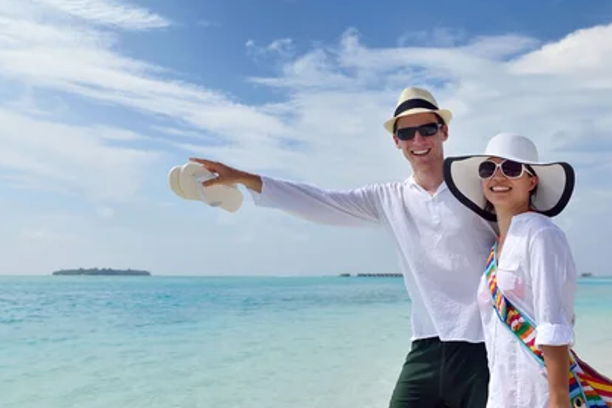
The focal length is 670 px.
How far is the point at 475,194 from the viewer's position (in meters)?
2.29

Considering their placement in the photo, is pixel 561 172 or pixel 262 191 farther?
pixel 262 191

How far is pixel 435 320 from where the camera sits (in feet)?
8.07

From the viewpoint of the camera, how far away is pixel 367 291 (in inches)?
1882

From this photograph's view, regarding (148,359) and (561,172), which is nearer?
(561,172)

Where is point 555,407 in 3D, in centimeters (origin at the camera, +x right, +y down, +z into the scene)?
(69, 56, 184)

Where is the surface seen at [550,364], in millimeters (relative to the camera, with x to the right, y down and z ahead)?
(676, 443, 1844)

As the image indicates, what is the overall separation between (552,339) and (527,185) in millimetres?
519

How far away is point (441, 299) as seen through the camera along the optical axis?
243 cm

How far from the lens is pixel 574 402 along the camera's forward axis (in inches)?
74.6

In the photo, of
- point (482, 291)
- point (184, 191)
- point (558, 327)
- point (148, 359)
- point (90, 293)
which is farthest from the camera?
point (90, 293)

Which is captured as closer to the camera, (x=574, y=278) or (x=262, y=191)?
(x=574, y=278)

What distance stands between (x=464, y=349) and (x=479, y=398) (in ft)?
0.57

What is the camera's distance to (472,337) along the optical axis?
2380 mm

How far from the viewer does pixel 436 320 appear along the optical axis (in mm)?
2454

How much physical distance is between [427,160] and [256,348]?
960 centimetres

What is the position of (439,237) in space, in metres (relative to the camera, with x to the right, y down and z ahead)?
(0.49, 0.12, 2.43)

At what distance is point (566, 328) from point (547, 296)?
0.33 feet

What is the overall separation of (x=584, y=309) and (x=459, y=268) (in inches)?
879

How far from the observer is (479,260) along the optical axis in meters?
2.36

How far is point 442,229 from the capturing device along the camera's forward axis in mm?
2422

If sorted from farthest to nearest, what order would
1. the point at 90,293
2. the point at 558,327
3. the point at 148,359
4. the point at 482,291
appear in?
the point at 90,293 > the point at 148,359 > the point at 482,291 > the point at 558,327

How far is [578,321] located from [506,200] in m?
15.9
